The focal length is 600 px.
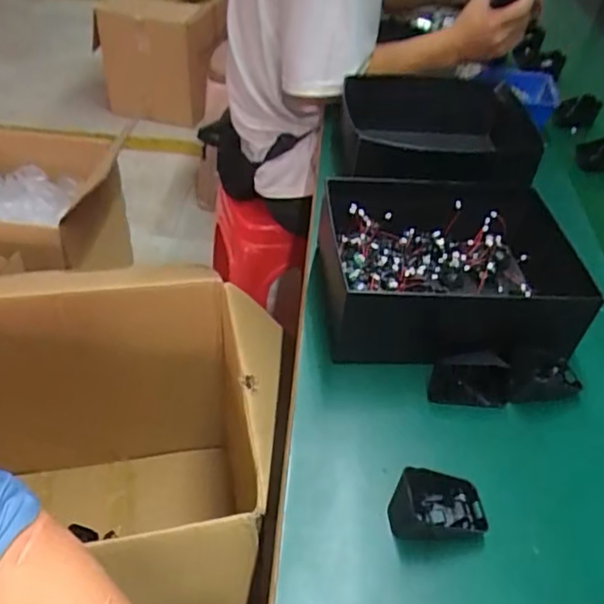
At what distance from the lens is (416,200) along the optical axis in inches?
24.04

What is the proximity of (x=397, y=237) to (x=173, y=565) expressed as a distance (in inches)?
15.56

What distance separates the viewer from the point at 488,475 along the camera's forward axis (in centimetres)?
47.5

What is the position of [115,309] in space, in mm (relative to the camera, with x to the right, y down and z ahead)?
(-251, 10, 807)

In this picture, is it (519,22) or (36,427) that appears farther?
(36,427)

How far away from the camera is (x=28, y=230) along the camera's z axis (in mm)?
1126

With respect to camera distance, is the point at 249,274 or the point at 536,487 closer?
the point at 536,487

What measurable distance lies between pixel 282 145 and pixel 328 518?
65.6 cm

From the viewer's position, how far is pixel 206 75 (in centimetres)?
138.8

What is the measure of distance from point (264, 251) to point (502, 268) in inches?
22.27

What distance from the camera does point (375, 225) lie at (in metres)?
0.622

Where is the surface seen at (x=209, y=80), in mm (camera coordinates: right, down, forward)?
(-212, -507, 1367)

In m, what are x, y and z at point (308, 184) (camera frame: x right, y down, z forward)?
(0.011, -0.197, 1.003)

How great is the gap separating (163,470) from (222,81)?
32.34 inches

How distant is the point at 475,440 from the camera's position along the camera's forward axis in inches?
19.68

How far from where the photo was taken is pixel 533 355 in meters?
0.549

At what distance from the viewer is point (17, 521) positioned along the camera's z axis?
35.9 centimetres

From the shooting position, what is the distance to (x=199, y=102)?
4.926 ft

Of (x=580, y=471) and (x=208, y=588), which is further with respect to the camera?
(x=208, y=588)

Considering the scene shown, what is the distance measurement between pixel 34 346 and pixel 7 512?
0.509 meters

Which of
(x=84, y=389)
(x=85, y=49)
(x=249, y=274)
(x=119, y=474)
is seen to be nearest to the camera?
(x=84, y=389)

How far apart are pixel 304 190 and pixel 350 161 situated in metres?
0.239

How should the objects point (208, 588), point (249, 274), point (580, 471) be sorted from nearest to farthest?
point (580, 471) < point (208, 588) < point (249, 274)
